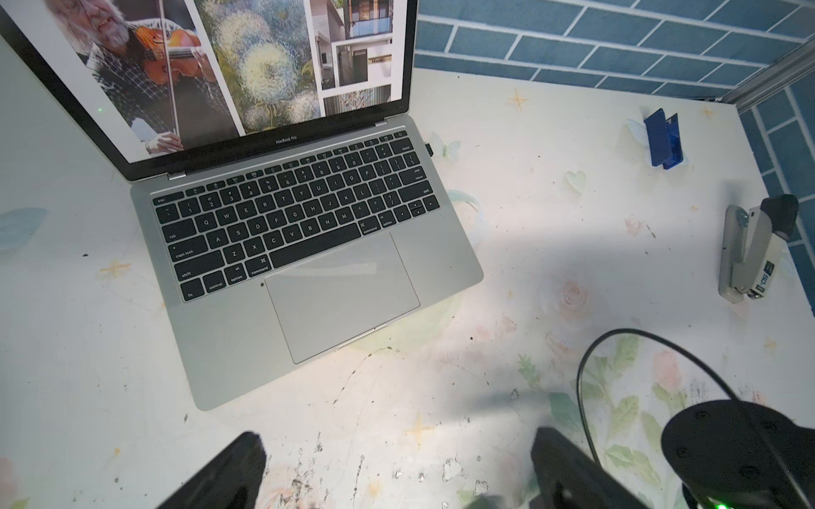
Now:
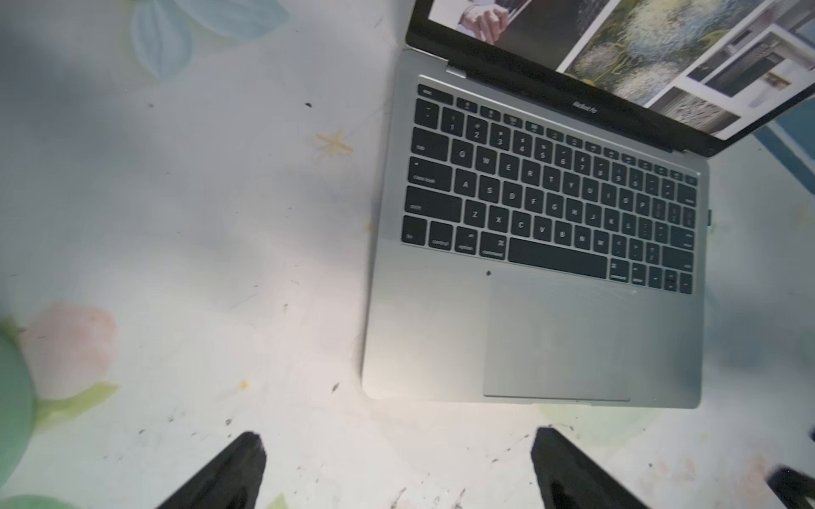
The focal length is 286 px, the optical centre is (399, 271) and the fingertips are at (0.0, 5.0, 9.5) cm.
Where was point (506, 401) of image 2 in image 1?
[318, 357]
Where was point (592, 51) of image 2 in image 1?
[248, 115]
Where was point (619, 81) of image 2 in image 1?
[287, 116]
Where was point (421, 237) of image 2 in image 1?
[200, 291]
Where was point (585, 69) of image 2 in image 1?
[257, 124]
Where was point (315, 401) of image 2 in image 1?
[175, 434]
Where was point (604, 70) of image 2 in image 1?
[269, 118]
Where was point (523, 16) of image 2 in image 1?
[182, 128]
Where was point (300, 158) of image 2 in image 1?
[93, 291]
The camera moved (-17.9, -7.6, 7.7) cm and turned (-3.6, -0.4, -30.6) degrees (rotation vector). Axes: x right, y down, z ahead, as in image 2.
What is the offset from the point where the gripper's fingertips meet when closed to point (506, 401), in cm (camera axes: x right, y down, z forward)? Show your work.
Same point in image 1: (318, 357)
Lens distortion: small
Without the rotation = (318, 357) rotated by (3.6, 0.4, 30.6) degrees = (294, 287)
Disparity in x = 294 - 506 = -212 px
Pixels from centre = 294 - 399 = -105 px
Depth = (focal length · move right - pixels from centre · move ahead) / disparity = (286 · (-17.9) - (-105) · 7.7) / (-212) = (-5119.4 - (-808.5)) / (-212) = -4310.9 / (-212) = 20.3 cm
Right of the camera ≈ 7.6 cm
Down from the camera ≈ 8.6 cm
Offset = (right, down, depth) - fingertips = (7.6, 8.6, 20.3) - (0.0, 5.0, 9.5) = (7.6, 3.6, 10.8) cm
Is that point where the fingertips would close? no
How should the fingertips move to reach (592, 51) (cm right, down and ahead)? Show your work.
Same point in image 1: (248, 115)
Lens distortion: small
Without the rotation = (248, 115) rotated by (3.6, 0.4, 30.6) degrees = (353, 34)
Disparity in x = 353 - 592 = -239 px
Pixels from centre = 353 - 399 = -46 px
Depth = (focal length · move right - pixels from centre · move ahead) / disparity = (286 · (-17.9) - (-46) · 7.7) / (-239) = (-5119.4 - (-354.2)) / (-239) = -4765.2 / (-239) = 19.9 cm
Right of the camera ≈ 13.5 cm
Down from the camera ≈ -14.4 cm
Offset = (right, down, depth) - fingertips = (13.5, -14.4, 19.9) - (0.0, 5.0, 9.5) = (13.5, -19.4, 10.4) cm
Is that point where the fingertips would close? no
